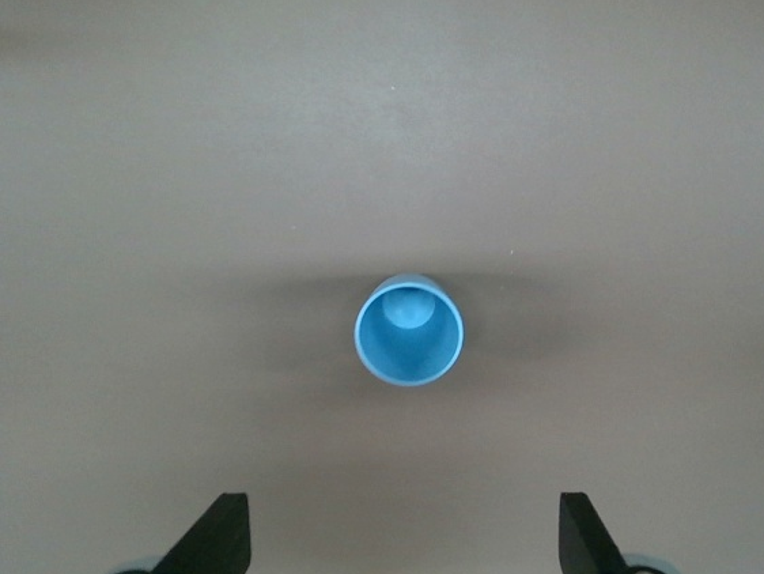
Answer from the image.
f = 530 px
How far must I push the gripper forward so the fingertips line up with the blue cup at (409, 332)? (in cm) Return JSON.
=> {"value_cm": 31.0}
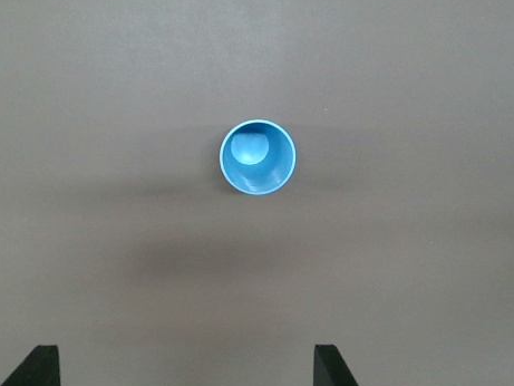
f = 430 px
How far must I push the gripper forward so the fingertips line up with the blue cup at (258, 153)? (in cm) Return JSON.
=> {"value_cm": 37.7}
